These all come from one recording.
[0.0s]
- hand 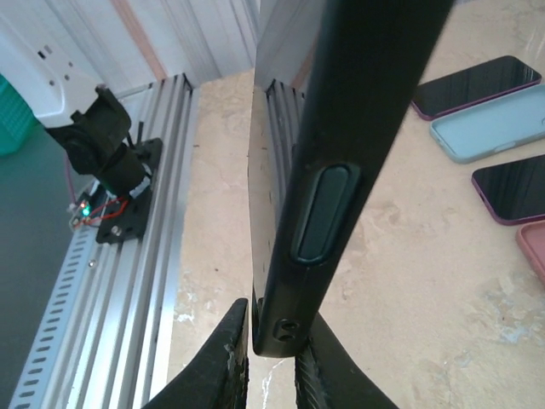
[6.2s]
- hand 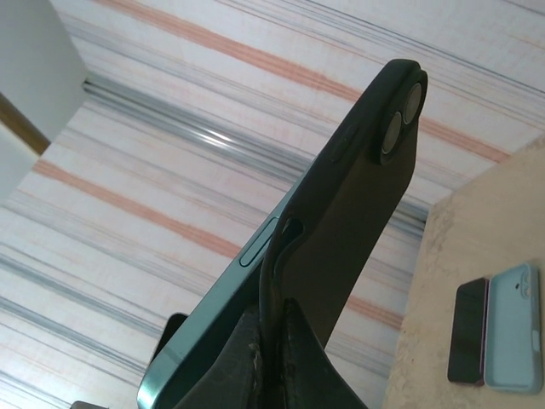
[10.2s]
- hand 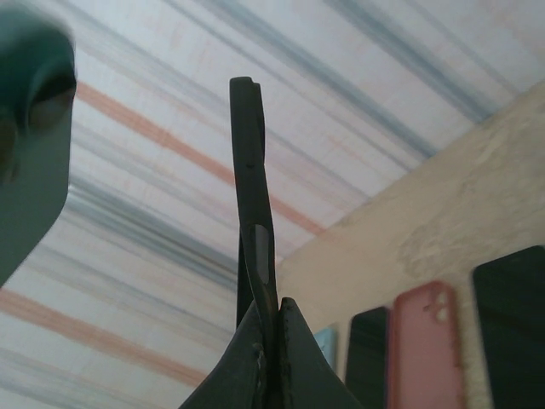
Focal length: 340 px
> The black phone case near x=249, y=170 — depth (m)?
Roughly 0.108 metres from the viewpoint.
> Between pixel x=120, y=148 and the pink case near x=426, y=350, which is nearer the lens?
The pink case near x=426, y=350 is closest.
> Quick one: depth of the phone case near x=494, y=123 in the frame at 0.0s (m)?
Estimated at 0.387 metres.
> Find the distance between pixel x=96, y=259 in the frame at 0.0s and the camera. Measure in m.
I'd estimate 0.439 metres.
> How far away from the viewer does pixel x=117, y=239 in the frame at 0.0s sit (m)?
Maybe 0.444 metres.
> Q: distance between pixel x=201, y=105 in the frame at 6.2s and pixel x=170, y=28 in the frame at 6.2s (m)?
Somewhere around 0.205 metres.
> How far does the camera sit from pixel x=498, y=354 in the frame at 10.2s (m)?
I'd say 0.261 metres.
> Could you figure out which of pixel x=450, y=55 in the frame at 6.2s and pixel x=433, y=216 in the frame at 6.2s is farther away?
My answer is pixel x=433, y=216 in the frame at 6.2s.
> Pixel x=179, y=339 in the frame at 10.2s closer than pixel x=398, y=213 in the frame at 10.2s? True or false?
False
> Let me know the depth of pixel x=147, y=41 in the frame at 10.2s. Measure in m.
Its depth is about 0.465 metres.
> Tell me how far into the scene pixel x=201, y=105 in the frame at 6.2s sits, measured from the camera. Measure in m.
Somewhere near 0.808 metres.
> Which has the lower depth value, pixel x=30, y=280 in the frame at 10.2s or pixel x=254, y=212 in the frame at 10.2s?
It's pixel x=254, y=212 in the frame at 10.2s.
